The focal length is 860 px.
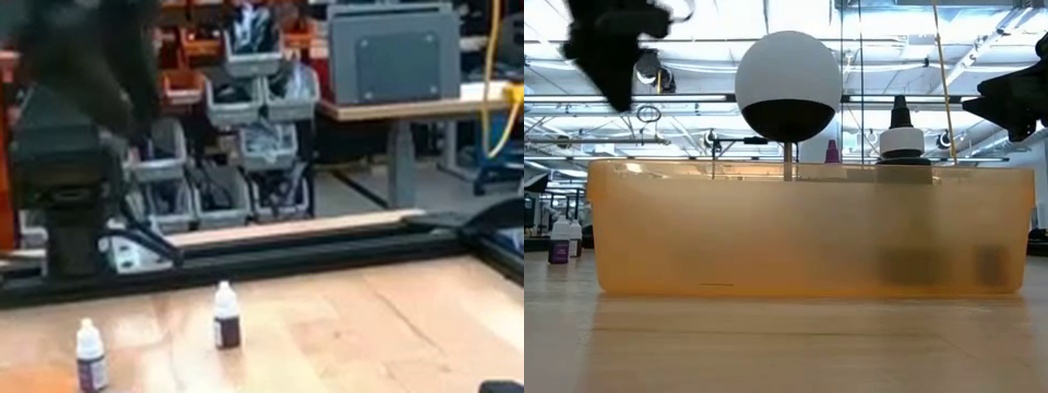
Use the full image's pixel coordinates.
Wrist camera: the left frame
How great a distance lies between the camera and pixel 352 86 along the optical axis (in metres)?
2.385

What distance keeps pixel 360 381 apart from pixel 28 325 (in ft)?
0.953

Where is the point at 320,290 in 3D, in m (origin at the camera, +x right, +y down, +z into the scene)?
(0.049, 0.083, 0.743)

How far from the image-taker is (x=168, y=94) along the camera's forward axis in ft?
7.461

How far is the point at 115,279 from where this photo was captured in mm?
758

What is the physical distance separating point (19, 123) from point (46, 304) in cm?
15.8

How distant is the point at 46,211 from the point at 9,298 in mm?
84

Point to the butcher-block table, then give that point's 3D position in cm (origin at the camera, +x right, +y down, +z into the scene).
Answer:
(336, 383), at (4.8, 12.3, 55.7)

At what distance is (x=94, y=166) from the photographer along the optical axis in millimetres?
722

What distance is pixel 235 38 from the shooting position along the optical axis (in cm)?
225.4

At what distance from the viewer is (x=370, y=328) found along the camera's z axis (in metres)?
0.649

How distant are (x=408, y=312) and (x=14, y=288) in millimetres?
338

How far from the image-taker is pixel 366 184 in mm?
3168

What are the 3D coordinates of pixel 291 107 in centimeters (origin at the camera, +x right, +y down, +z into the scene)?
(7.2, -22.7, 227.4)

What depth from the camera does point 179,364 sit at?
599mm
